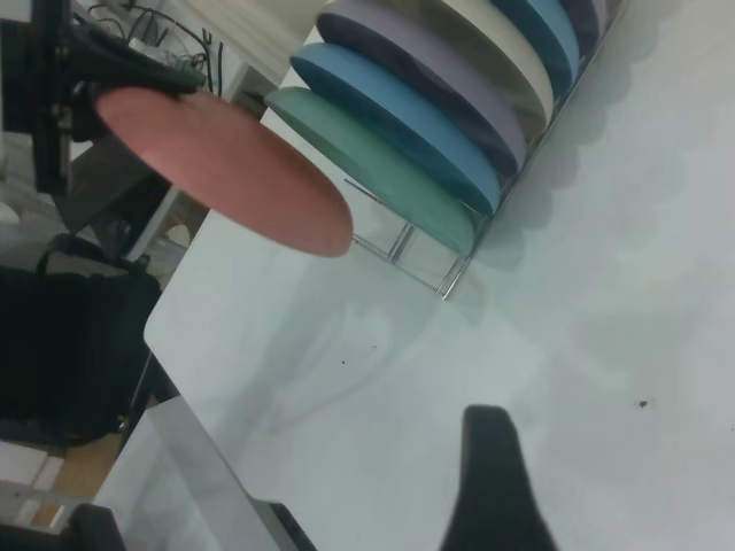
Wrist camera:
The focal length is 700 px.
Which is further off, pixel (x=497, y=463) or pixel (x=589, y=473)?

pixel (x=589, y=473)

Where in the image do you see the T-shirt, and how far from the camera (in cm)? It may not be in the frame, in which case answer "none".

none

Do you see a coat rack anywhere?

no

